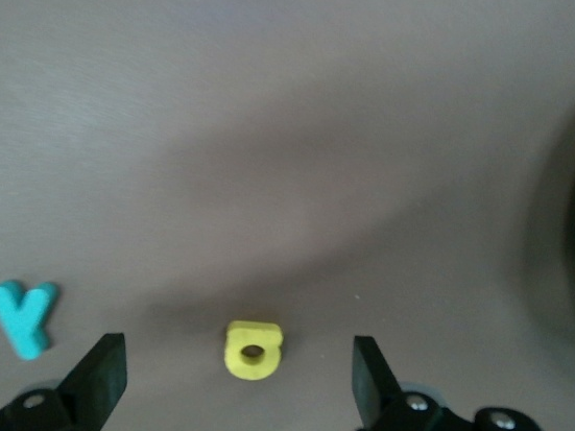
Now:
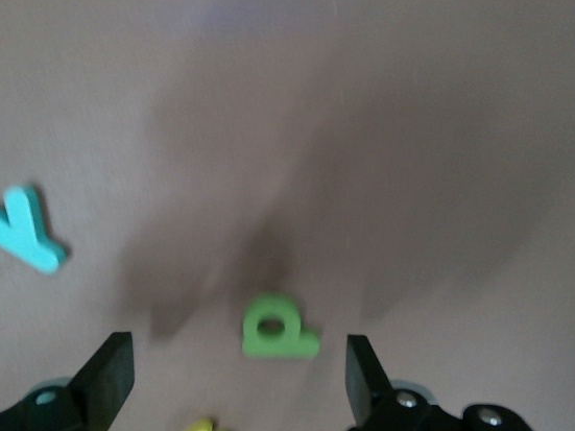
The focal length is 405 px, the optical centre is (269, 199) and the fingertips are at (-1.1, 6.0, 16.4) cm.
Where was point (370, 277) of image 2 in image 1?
out of view
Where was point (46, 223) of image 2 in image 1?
[47, 314]
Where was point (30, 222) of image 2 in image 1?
[38, 311]
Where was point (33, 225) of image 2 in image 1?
[38, 314]
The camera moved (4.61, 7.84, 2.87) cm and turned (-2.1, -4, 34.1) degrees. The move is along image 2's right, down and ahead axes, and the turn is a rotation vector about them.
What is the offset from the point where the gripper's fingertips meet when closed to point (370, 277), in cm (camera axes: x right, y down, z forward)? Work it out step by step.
Match in image 1: out of view, so can't triangulate
Estimated depth ≈ 17.3 cm
Right of the camera = (x - centre x) · depth / focal length = (370 - 269) · 17.3 / 405 = 4.3 cm
Down from the camera = (y - centre y) · depth / focal length = (277 - 199) · 17.3 / 405 = 3.3 cm
From the fingertips = (right, down, depth) - fingertips = (4.3, 3.3, 17.3) - (-1.1, 6.0, 16.4) = (5.4, -2.7, 0.9) cm
Between the fingers? no
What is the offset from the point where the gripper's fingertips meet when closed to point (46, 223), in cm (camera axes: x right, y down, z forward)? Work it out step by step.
Match in image 1: (47, 314)
Lens distortion: small
Corrected for the turn = (47, 314) rotated by (2.1, 4, -34.1) degrees = (177, 388)
Parallax in y = 388 - 223 = 165 px
Pixels from centre = 388 - 199 = 189 px
Depth = (focal length · move down - pixels from centre · move ahead) / parallax = (405 · 7.84 - 189 · 2.87) / 165 = (3175.2 - 542.43) / 165 = 2632.77 / 165 = 16.0 cm
Right of the camera = (x - centre x) · depth / focal length = (46 - 269) · 16.0 / 405 = -8.8 cm
Down from the camera = (y - centre y) · depth / focal length = (223 - 199) · 16.0 / 405 = 0.9 cm
From the fingertips = (right, down, depth) - fingertips = (-8.8, 0.9, 16.0) - (-1.1, 6.0, 16.4) = (-7.7, -5.1, -0.4) cm
Between the fingers? no
